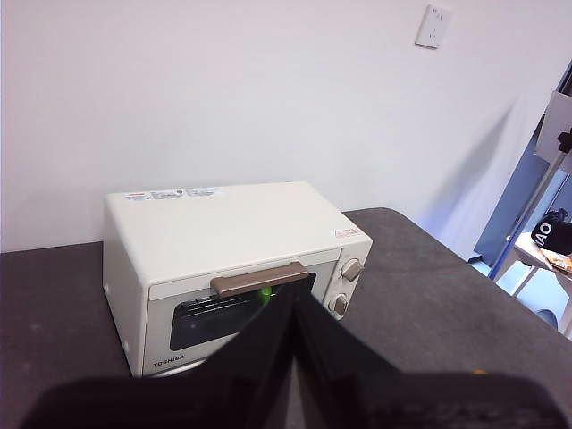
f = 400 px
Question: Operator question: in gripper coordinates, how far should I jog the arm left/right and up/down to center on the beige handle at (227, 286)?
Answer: It's 8.2 centimetres to the left and 18.5 centimetres down.

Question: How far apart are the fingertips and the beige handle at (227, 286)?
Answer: Close to 38.8 centimetres.

